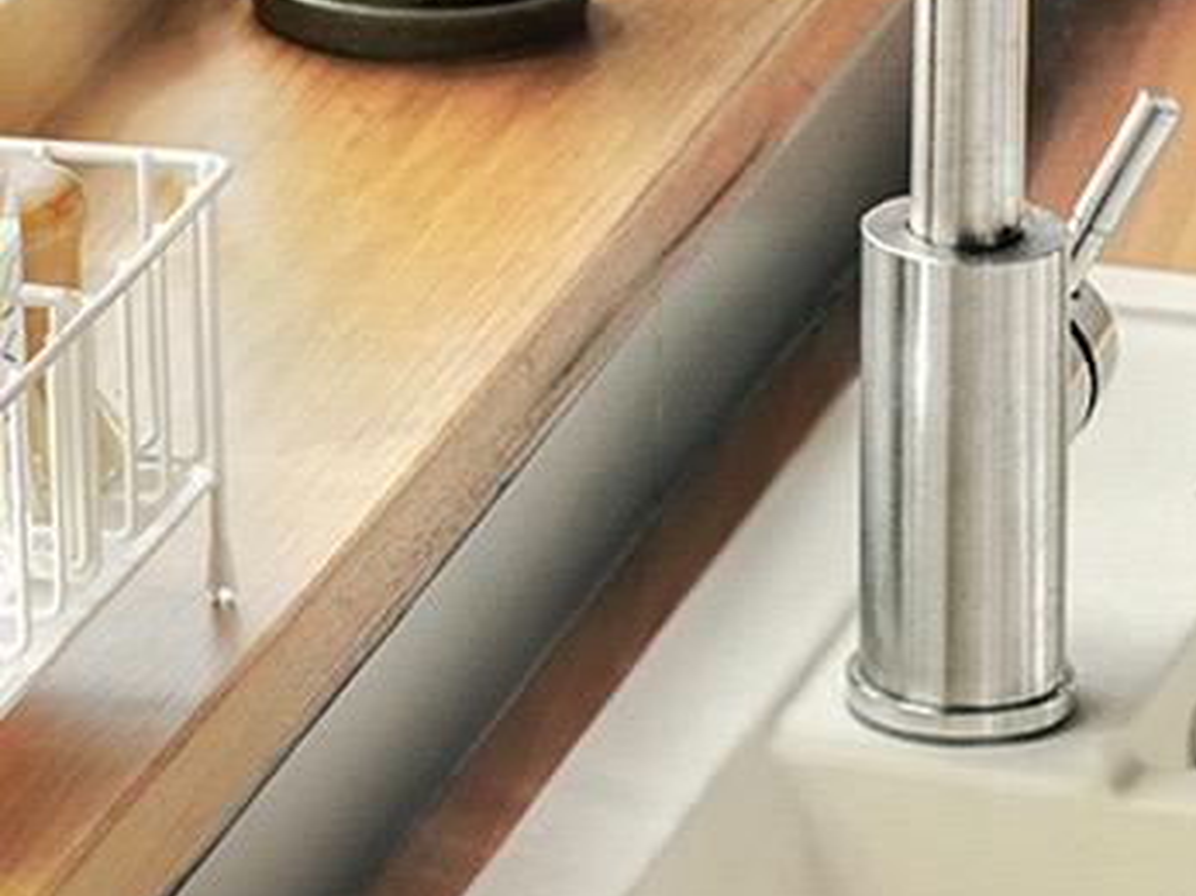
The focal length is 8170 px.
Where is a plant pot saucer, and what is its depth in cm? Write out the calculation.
Location: (411, 18)
Edge pixels: (249, 1), (580, 18)
Size in pixels = √((580 - 249)² + (18 - 1)²) = 331 px
Physical size ≈ 9.4 cm
Depth = focal length × physical size / size in pixels = 8170 × 9.4 / 331 = 232.0 cm
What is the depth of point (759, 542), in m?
2.29
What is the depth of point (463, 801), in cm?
214.5
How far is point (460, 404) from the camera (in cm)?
211.7
